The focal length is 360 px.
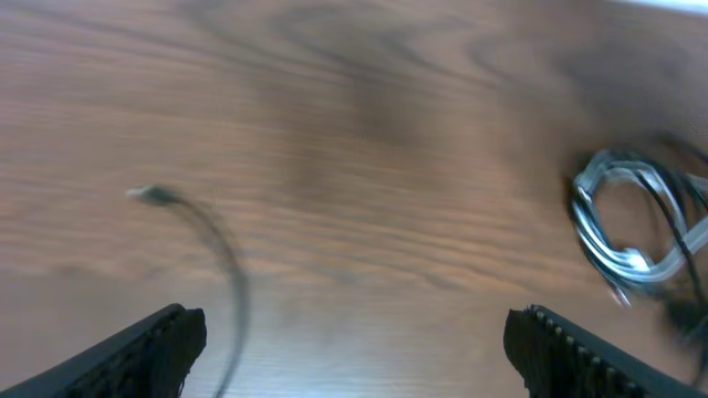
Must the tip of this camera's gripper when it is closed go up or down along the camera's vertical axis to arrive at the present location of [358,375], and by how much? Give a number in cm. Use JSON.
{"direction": "down", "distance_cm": 11.4}

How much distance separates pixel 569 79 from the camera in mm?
395

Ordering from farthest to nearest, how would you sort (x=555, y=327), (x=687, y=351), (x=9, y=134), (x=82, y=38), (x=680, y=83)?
(x=680, y=83), (x=687, y=351), (x=82, y=38), (x=9, y=134), (x=555, y=327)

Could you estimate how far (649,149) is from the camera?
15.43 inches

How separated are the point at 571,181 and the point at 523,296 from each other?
13.2 cm

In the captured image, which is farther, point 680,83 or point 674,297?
point 680,83

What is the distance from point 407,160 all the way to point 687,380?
1.124 ft

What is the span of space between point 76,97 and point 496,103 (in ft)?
1.304

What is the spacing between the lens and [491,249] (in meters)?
0.341

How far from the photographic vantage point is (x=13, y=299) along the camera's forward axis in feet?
0.905

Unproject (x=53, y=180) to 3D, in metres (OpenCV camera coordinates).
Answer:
(-0.253, -0.016, 0.297)

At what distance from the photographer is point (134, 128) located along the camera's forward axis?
1.034 ft

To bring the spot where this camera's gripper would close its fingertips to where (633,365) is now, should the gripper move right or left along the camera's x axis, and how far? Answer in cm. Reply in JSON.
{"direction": "right", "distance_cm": 5.1}

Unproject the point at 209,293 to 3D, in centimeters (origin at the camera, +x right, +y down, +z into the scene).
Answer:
(-12.2, 7.8, 29.7)

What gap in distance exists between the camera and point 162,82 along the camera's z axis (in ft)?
1.074

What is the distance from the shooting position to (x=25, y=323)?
0.274 meters

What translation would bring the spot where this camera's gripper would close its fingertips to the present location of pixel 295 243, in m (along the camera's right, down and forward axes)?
(-0.052, 0.005, 0.220)

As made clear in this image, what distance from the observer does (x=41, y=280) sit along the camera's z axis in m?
0.281

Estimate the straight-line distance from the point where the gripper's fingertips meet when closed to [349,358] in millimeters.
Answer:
231

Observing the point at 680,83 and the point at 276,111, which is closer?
the point at 276,111

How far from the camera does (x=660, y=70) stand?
1.370 feet

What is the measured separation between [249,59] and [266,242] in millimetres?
177

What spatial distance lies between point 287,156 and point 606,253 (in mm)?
329

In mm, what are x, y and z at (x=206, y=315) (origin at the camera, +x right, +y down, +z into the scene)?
(-123, 95, 293)

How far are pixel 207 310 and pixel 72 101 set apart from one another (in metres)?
0.219

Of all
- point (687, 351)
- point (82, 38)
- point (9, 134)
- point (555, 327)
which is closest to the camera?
point (555, 327)

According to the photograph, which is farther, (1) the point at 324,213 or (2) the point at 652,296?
(2) the point at 652,296
